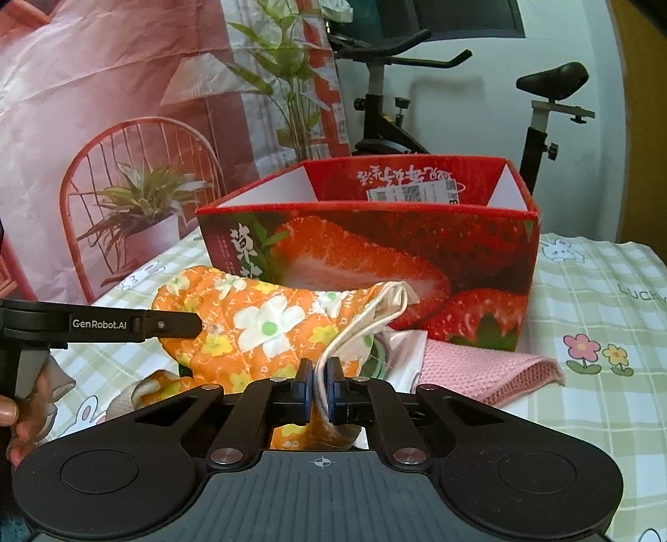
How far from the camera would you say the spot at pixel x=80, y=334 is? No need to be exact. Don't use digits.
twelve centimetres

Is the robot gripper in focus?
Yes, it looks sharp

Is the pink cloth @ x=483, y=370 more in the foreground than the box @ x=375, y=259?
yes

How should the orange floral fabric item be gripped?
Pinch a fold of the soft fabric gently but firmly so it doesn't slip.

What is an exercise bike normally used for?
It is used for pedalling in place to get exercise indoors.

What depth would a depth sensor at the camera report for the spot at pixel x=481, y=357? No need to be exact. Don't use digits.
twenty centimetres

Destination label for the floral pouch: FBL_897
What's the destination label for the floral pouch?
FBL_897

